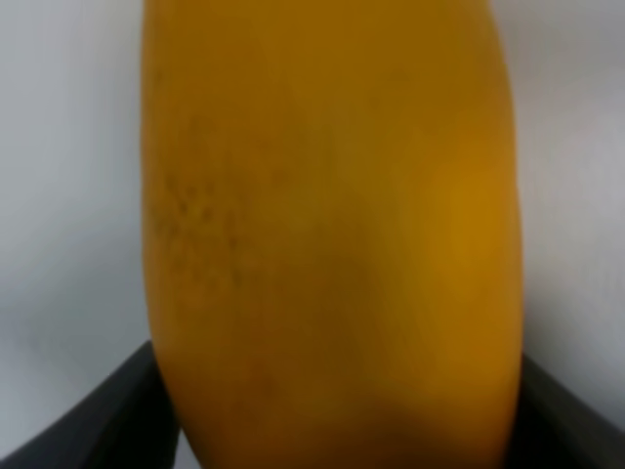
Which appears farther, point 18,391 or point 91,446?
point 18,391

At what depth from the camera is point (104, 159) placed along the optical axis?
0.523 ft

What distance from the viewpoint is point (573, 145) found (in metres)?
0.113

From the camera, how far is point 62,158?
0.164 m

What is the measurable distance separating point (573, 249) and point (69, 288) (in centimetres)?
13.5

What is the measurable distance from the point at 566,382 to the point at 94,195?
0.410 ft

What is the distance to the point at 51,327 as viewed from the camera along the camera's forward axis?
18.0cm

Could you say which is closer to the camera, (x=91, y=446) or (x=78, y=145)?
(x=91, y=446)

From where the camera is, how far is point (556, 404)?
0.343 feet

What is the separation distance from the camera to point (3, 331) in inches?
7.40

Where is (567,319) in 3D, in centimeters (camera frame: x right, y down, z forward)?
(5.1, 1.7, 12.1)

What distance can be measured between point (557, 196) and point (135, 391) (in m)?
0.087

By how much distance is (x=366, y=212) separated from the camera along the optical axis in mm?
78

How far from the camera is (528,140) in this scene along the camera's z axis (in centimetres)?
11.6

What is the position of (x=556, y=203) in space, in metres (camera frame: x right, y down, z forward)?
(0.047, -0.006, 0.117)
